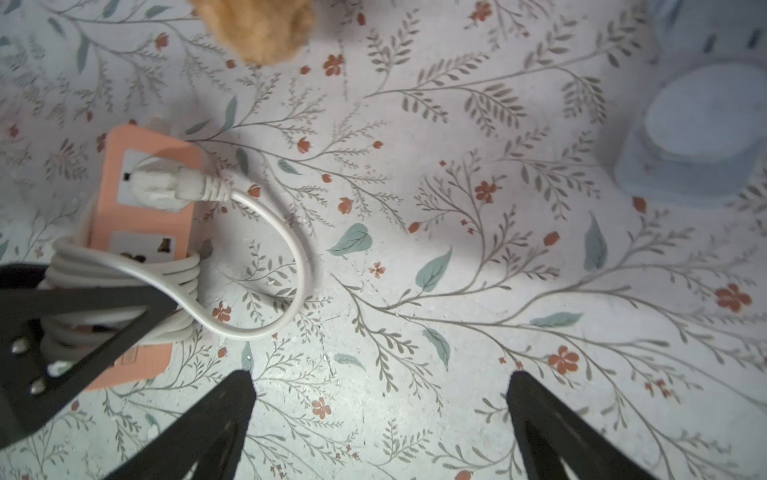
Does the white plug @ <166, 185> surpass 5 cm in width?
no
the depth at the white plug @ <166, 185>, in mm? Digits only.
179
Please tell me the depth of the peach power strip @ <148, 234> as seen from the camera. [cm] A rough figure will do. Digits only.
19
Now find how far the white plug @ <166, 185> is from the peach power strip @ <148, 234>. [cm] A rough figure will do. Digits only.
4
